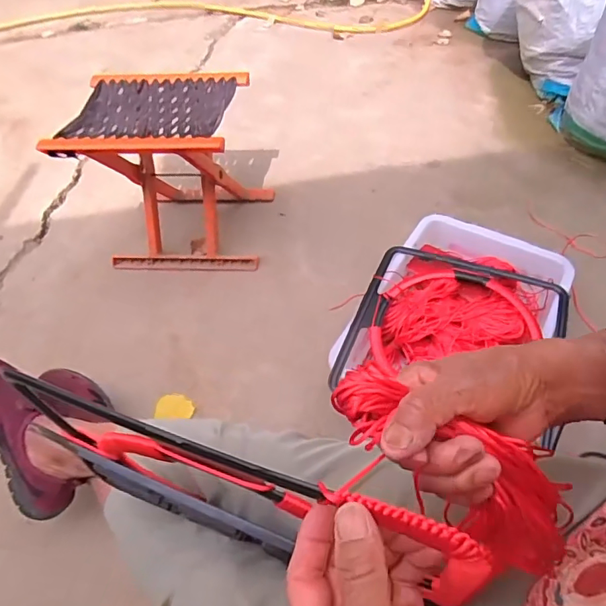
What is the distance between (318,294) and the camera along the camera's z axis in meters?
0.988

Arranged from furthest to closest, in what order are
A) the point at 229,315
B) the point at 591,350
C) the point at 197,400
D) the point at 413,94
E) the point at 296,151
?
the point at 413,94 > the point at 296,151 > the point at 229,315 > the point at 197,400 > the point at 591,350

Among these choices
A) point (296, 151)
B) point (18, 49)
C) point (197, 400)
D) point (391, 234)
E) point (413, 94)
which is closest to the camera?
point (197, 400)

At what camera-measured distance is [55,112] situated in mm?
1697

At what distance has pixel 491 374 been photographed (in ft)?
0.902

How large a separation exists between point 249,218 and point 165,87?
0.335m

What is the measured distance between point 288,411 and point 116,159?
0.593m

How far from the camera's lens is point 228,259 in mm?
1065

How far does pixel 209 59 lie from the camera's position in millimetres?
1703

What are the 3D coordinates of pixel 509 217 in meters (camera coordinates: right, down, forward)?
(0.514, -0.214, 1.111)

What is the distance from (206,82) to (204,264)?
382 millimetres

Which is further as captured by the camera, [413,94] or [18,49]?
[18,49]

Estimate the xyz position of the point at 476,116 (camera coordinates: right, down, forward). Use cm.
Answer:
(51.5, -55.7, 132.1)

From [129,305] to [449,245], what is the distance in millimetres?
673

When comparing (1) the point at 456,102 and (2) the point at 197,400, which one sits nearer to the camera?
(2) the point at 197,400

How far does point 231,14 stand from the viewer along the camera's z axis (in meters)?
2.009

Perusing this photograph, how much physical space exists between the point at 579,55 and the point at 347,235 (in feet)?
2.809

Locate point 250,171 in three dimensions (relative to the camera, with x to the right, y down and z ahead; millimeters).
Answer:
(-149, -385, 1354)

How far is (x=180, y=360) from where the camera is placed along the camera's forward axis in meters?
0.916

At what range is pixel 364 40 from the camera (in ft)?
5.920

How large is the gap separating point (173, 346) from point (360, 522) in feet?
2.478

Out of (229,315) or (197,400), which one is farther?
(229,315)

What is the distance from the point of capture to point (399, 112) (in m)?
1.406
